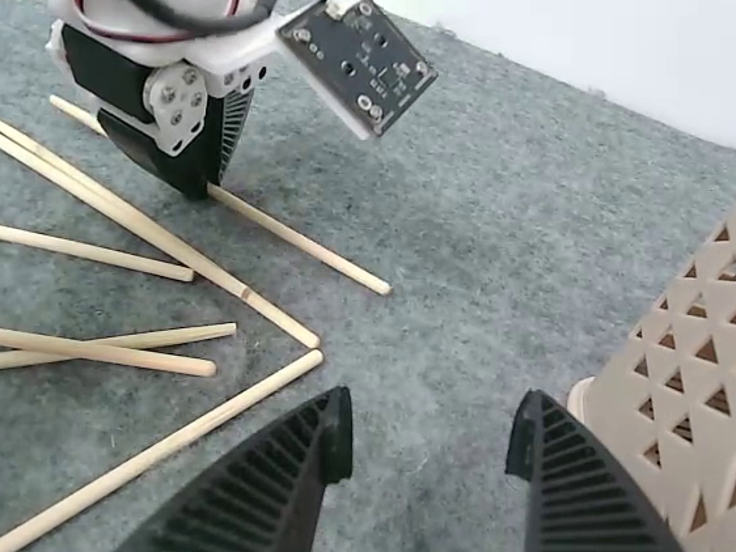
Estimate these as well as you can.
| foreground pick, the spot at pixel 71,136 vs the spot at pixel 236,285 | spot at pixel 236,285 |
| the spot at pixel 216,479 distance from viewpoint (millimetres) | 97 |
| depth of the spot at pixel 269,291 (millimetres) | 268 |
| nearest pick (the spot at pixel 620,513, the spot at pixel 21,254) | spot at pixel 620,513 |
